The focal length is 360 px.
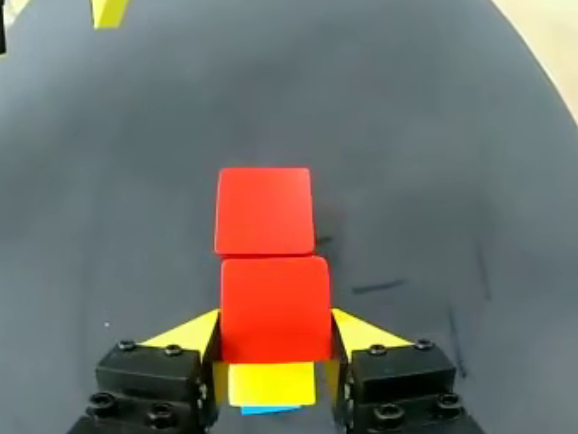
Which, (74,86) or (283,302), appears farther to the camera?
(74,86)

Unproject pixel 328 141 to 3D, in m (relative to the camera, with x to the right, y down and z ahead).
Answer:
(0.029, -0.056, 0.265)

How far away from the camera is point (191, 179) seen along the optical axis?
25.2 centimetres

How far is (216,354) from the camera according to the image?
95mm

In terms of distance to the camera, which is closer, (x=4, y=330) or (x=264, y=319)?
(x=264, y=319)

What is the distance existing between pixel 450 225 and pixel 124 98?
286mm

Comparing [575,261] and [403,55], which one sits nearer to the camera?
[575,261]

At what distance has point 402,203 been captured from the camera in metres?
0.243

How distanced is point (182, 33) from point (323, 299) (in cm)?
32.6

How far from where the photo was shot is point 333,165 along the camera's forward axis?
25.6 cm

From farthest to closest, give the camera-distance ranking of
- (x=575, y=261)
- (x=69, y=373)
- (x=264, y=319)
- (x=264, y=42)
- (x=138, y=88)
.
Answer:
(x=264, y=42)
(x=138, y=88)
(x=575, y=261)
(x=69, y=373)
(x=264, y=319)

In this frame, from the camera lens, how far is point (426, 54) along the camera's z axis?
30.8 centimetres

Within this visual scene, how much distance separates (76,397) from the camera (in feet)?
0.609

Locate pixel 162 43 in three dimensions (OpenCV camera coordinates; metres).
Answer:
(-0.128, -0.171, 0.316)

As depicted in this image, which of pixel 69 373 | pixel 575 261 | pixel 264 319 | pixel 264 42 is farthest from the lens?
pixel 264 42

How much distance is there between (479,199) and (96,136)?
1.015 ft

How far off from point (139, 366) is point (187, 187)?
188mm

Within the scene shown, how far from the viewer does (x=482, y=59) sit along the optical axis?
0.309 m

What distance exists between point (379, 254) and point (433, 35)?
249mm

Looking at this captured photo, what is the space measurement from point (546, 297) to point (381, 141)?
174mm

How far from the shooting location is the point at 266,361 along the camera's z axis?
9.3 centimetres

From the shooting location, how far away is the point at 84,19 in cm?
34.6

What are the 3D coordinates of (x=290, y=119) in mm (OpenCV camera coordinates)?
(1, -75, 273)
